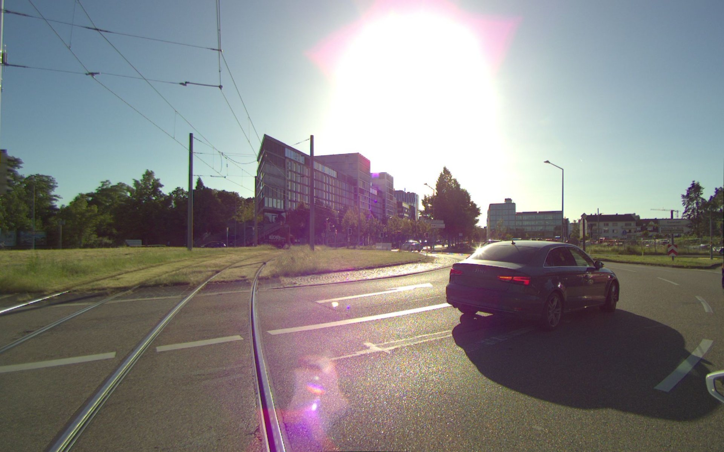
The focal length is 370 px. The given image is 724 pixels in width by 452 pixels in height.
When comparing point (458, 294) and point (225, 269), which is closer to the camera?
point (458, 294)

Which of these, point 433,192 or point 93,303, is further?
point 433,192

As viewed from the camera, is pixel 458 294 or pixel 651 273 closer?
pixel 458 294

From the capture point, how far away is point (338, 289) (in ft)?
32.3

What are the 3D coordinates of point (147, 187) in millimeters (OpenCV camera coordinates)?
(-36935, -6767, 63110)

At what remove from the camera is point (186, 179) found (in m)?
27.0

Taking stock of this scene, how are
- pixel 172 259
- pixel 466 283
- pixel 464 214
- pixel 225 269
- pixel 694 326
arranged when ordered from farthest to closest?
pixel 464 214, pixel 172 259, pixel 225 269, pixel 694 326, pixel 466 283

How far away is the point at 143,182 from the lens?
207 feet

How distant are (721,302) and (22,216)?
8789 cm

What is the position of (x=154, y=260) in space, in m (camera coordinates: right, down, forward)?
(-10.49, 1.54, 18.50)

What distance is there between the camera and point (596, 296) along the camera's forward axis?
23.5ft

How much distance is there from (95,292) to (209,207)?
61301mm

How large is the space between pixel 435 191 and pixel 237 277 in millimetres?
60784

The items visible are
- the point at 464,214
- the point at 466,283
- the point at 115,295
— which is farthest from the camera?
the point at 464,214

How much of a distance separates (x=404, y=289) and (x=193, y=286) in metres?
5.89

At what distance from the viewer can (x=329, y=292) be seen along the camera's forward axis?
9347 millimetres

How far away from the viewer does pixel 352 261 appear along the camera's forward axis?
1719 cm

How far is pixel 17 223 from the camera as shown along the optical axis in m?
64.3

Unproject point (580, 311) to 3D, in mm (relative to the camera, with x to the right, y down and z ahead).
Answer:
(4228, 1562, 7292)

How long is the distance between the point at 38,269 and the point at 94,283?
6.58ft

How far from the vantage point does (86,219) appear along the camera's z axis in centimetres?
5808

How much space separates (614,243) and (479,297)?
163 ft

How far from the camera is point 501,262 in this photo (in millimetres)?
5827
